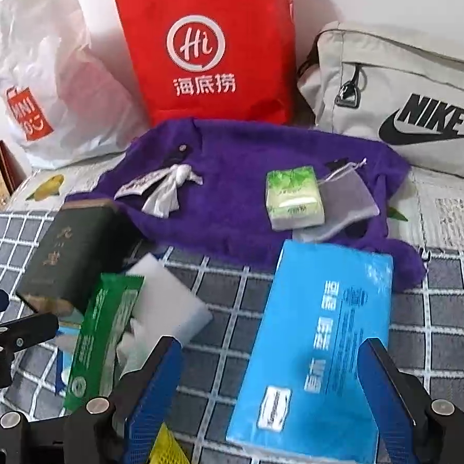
What is the true 3D distance from the blue tissue pack at 302,402 to the green tissue pack at 293,198, in centimetres? Around 21.0 centimeters, point to point.
What width must the gripper clear to close on the green tissue pack at 293,198, in centimetres? It's about 5.5 centimeters across.
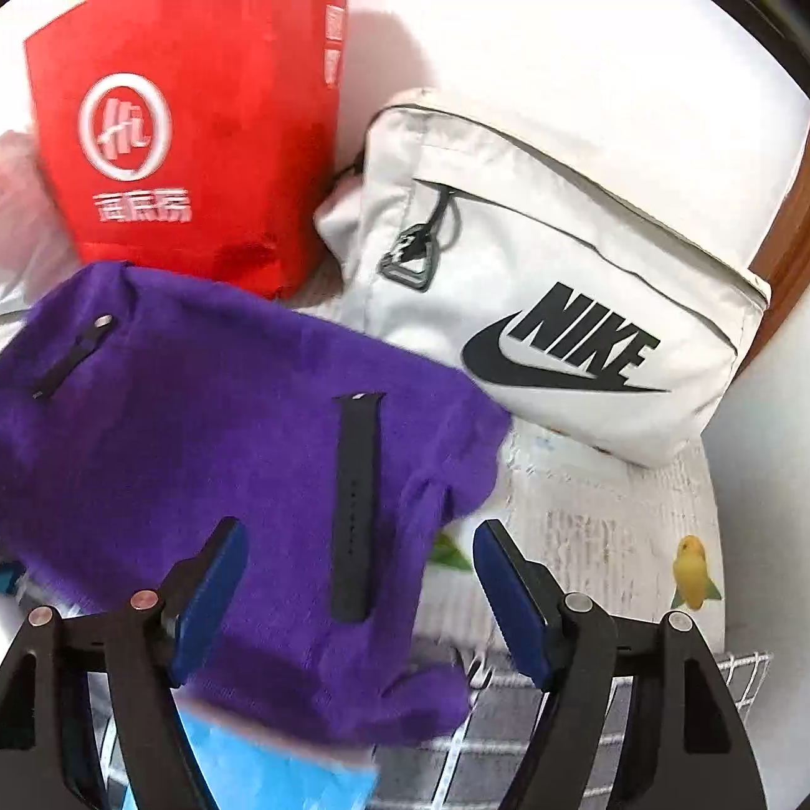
What is the true 3D distance from the longer black strap at 359,409 to the grey Nike bag at 481,248, in centimetres? Around 11.9 centimeters, point to point.
What width must the gripper clear to close on the longer black strap at 359,409, in centimetres? It's about 2.1 centimeters across.
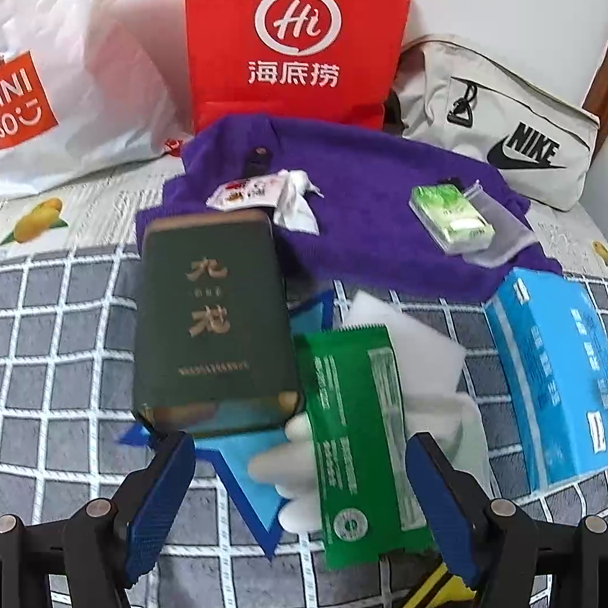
What is the true 3D distance from the green packet at 349,372 to the white plastic bag at 56,94, in centimetres? Around 33.3 centimeters, point to point.
What width must the gripper clear to close on the green packet at 349,372, in centimetres? It's about 4.7 centimeters across.
